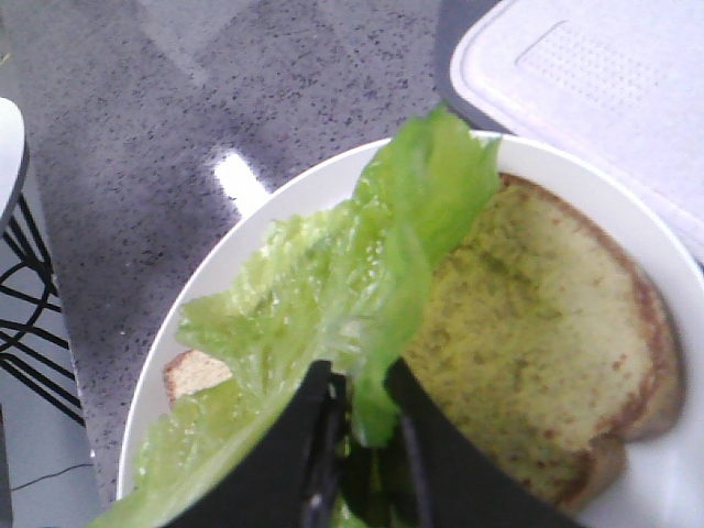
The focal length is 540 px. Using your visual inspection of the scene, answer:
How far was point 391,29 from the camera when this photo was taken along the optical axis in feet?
0.865

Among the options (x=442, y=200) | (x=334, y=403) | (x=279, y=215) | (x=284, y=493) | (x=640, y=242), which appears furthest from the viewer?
(x=279, y=215)

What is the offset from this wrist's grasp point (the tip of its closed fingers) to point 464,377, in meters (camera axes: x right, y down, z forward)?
(0.028, 0.001, 0.026)

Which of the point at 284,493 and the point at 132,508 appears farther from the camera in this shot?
the point at 132,508

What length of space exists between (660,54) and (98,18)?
41.5cm

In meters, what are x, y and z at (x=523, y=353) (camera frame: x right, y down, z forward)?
(0.045, 0.026, 0.140)

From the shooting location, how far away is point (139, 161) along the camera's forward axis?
311 mm

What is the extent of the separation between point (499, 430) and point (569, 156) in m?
0.081

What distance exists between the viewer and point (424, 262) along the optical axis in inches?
4.41

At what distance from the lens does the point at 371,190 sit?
0.429 ft

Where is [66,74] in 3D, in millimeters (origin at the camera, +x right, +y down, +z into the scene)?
(-214, -134, 415)

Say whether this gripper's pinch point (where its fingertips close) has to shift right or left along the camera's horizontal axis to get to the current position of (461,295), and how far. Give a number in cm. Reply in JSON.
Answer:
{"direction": "right", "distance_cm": 2.9}

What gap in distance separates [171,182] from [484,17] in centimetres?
17.3

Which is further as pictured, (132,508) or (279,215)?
(279,215)

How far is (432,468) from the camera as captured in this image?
75 mm

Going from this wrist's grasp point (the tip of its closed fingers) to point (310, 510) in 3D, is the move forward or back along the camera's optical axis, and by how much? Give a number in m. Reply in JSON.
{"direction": "back", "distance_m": 0.028}

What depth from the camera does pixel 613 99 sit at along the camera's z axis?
7.22 inches

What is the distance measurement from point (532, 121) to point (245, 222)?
11.3 centimetres

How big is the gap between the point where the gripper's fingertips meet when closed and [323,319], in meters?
0.020

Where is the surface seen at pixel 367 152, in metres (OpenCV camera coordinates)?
(0.007, -0.036, 0.199)

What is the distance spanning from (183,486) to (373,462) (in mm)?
51

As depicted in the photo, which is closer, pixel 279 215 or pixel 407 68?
pixel 279 215

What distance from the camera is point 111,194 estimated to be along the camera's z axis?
0.308 m

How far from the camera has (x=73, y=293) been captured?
281 mm

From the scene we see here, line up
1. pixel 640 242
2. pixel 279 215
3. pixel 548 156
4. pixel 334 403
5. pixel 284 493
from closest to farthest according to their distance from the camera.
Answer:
1. pixel 284 493
2. pixel 334 403
3. pixel 640 242
4. pixel 548 156
5. pixel 279 215

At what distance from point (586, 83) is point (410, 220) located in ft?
0.376

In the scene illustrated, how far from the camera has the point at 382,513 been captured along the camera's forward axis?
9.8 centimetres
